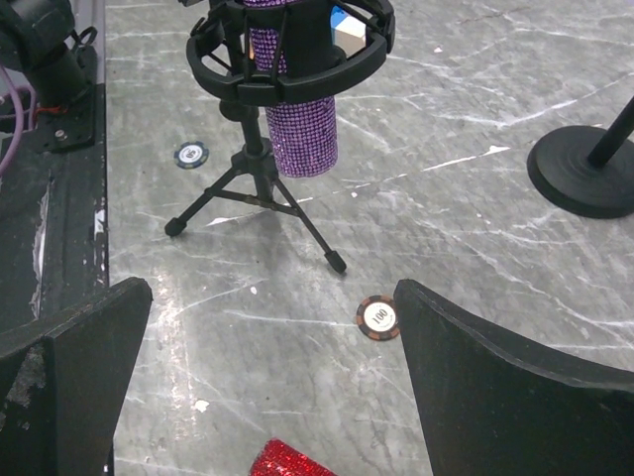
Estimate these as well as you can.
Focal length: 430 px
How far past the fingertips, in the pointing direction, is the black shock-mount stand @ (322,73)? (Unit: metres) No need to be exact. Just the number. 0.10
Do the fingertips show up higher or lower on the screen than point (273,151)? lower
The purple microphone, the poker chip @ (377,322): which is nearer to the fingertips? purple microphone
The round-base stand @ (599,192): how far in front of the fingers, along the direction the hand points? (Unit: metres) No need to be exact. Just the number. 0.21
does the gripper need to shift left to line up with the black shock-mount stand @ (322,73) no
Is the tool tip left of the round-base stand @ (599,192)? yes
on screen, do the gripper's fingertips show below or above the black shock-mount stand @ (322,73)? below
